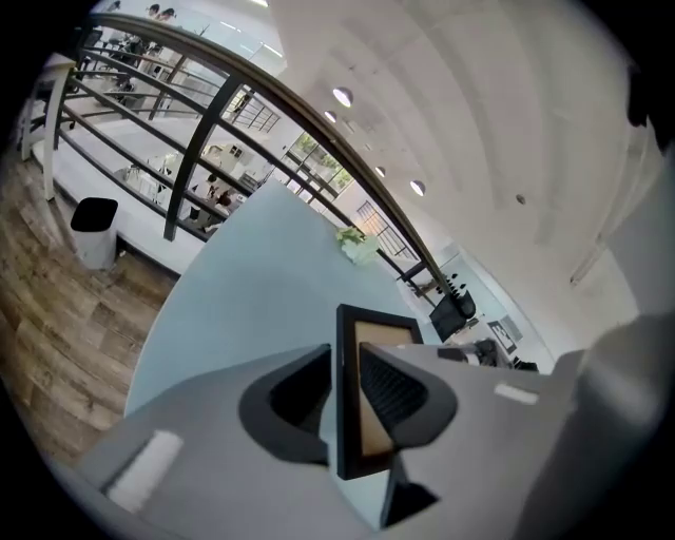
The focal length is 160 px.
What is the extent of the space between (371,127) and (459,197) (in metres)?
3.624

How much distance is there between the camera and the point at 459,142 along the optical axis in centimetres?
241.0

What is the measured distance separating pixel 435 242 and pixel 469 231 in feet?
3.900

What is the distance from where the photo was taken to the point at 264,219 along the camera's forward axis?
0.272 meters

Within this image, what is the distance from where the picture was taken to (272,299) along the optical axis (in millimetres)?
184

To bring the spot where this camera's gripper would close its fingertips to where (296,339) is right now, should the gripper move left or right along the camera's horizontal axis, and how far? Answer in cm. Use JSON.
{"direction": "left", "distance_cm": 5.9}

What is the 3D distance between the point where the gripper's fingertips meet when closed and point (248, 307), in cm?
11.4

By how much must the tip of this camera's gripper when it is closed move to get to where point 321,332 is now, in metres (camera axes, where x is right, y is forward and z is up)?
(-0.035, 0.097, -0.037)

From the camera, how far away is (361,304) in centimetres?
34.9

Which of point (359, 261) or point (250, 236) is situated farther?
point (359, 261)

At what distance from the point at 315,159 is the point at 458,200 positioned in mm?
5027

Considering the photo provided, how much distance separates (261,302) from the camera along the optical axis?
0.553 ft

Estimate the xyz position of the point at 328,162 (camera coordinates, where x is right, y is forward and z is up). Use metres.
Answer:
(-0.453, 5.349, 3.928)

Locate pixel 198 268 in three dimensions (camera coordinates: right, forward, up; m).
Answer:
(-0.145, 0.130, -0.002)

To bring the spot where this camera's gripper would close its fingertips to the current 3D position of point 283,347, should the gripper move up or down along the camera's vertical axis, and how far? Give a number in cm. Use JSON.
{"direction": "down", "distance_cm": 3.3}

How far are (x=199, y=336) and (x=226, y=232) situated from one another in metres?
0.141

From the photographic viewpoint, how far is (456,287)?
14.721 ft

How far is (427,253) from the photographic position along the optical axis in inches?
37.53

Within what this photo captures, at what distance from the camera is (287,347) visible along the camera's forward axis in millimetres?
156

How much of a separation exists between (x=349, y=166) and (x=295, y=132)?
5.989m

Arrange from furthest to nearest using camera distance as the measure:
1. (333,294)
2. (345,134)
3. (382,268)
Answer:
1. (345,134)
2. (382,268)
3. (333,294)

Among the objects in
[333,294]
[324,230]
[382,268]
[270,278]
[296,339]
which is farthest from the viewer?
[382,268]

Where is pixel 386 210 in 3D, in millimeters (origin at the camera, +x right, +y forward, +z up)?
(220, 719, 270)

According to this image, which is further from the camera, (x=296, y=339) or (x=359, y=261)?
(x=359, y=261)

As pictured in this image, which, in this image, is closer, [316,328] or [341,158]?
[316,328]

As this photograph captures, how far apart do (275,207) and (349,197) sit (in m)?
6.386

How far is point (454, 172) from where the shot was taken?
129.13 inches
